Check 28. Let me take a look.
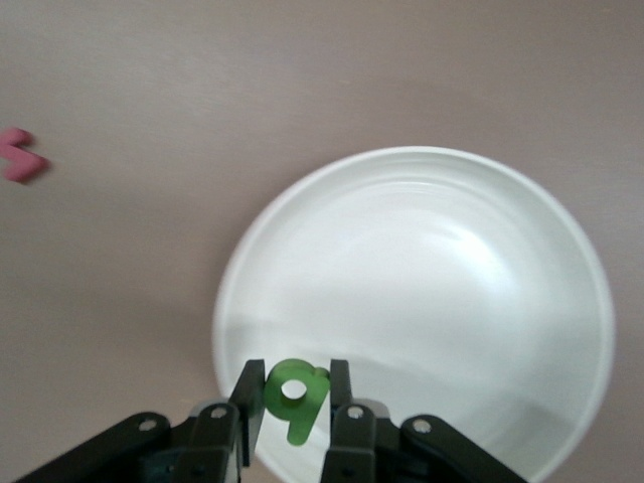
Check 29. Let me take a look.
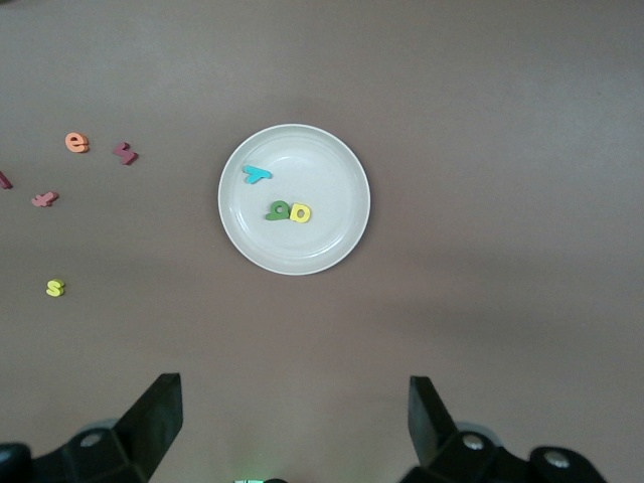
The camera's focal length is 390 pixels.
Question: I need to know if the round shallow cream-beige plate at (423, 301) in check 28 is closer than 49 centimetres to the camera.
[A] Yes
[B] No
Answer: [A]

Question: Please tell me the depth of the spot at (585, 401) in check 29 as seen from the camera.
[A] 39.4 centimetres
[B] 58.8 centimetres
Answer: [B]

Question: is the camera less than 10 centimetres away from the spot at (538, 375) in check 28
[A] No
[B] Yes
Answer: [A]

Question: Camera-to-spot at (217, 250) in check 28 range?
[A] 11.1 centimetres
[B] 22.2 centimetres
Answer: [B]

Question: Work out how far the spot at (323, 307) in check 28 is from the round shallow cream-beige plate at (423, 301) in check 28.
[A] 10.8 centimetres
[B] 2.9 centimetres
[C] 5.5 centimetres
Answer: [C]

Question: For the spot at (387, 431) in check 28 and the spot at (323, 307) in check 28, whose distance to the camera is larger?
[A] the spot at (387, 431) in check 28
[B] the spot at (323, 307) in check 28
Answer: [B]

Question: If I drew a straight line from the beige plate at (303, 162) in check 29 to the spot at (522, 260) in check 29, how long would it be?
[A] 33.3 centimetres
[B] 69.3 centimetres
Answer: [A]

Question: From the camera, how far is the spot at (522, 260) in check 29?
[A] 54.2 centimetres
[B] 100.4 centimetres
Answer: [A]

